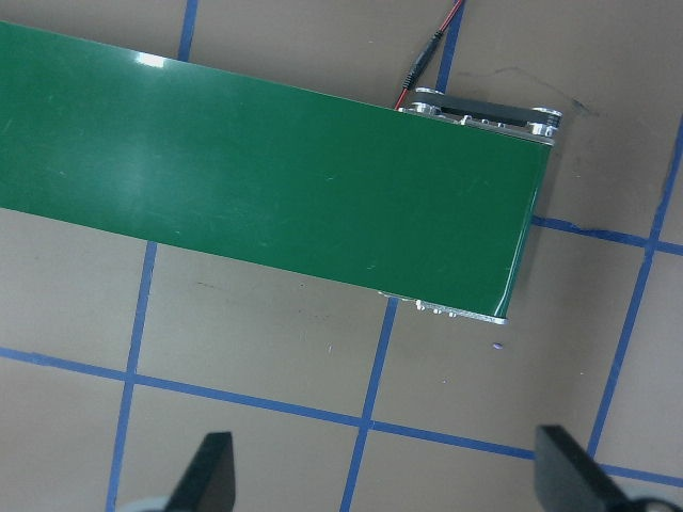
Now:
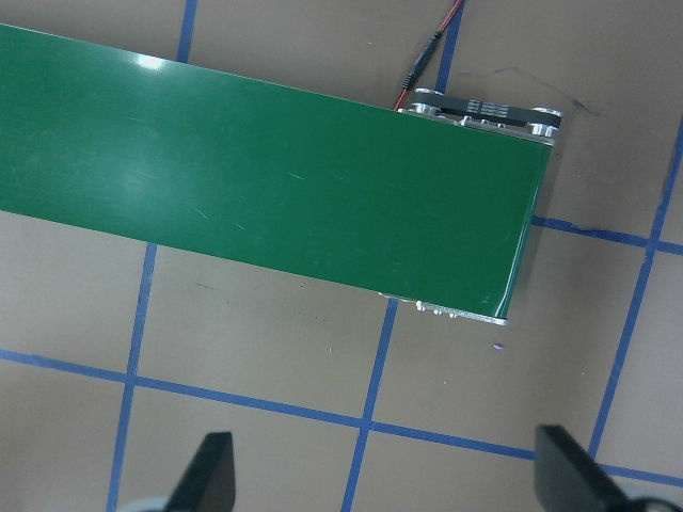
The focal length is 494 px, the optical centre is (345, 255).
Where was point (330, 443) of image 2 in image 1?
[329, 441]
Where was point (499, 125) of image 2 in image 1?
[500, 124]
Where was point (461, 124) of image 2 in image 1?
[461, 123]
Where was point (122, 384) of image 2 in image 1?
[121, 382]
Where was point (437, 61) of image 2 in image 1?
[437, 60]
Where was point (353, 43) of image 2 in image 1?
[354, 42]
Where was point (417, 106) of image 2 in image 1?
[418, 105]
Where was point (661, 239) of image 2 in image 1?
[660, 239]
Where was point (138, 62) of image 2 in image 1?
[139, 60]
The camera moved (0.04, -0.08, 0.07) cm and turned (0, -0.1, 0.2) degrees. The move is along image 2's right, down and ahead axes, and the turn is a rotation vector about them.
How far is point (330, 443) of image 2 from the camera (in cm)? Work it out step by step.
Match in image 1: (329, 441)
Lens distortion: small
Without the rotation = (329, 441) rotated by (0, 0.1, -0.2) degrees = (331, 441)
Shift in y = 441 - 443 = -2 px, too small to triangulate
Depth by eye: about 51.0 cm
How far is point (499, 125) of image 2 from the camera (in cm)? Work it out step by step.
Match in image 1: (500, 124)
Lens distortion: small
Without the rotation = (500, 124) rotated by (0, 0.1, -0.2) degrees = (500, 123)
Shift in y = 123 - 125 = -2 px, too small to triangulate
Depth by eye: about 40.7 cm
